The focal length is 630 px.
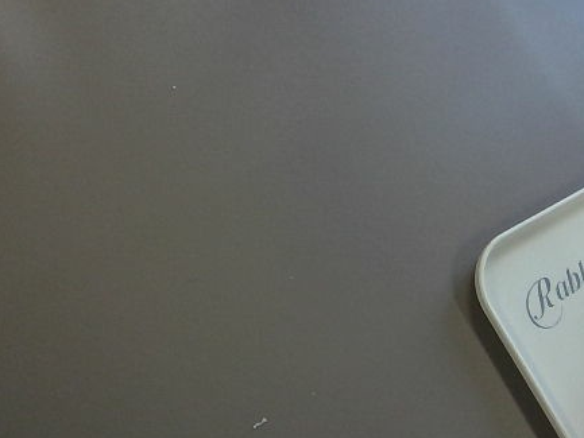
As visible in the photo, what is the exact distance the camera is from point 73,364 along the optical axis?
1.009 feet

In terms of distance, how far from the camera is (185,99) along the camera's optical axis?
36.7 cm

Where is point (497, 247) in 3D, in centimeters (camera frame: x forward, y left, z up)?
(37.0, -12.2, -1.7)

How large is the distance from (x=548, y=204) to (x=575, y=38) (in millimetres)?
143

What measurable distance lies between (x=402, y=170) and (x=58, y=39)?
21.5 cm

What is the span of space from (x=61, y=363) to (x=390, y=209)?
0.197 meters

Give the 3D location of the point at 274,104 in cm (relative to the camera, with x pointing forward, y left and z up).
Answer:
(38.0, 1.1, 6.9)

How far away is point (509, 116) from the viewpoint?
41.7 cm

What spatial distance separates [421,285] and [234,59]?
0.578 feet

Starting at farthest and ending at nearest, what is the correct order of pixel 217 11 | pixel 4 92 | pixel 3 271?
pixel 217 11
pixel 4 92
pixel 3 271

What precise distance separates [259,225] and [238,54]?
4.37 inches

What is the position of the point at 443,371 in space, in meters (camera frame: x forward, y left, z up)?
(0.347, -0.084, -0.085)

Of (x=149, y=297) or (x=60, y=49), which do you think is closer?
(x=149, y=297)

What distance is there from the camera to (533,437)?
1.136 feet

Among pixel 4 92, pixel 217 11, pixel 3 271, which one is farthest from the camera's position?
pixel 217 11

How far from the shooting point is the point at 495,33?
1.441 feet

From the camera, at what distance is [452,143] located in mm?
400

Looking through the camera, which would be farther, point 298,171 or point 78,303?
point 298,171

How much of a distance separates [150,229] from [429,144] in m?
0.181

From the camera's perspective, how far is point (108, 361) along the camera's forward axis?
311mm

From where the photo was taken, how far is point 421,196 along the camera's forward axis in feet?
1.252

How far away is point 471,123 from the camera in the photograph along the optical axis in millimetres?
408

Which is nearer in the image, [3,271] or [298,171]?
[3,271]
